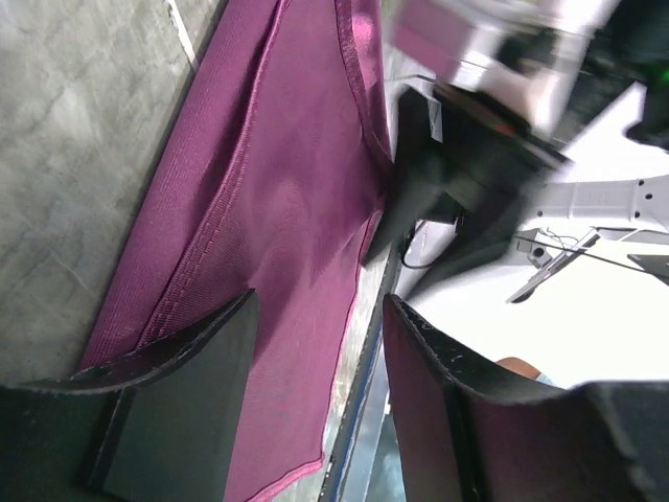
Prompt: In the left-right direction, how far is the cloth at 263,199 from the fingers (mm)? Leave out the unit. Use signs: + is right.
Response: -19

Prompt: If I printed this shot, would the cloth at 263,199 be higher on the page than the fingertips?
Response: yes

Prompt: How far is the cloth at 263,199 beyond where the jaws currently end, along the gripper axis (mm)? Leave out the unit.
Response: 27

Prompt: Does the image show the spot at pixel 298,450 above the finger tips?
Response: no

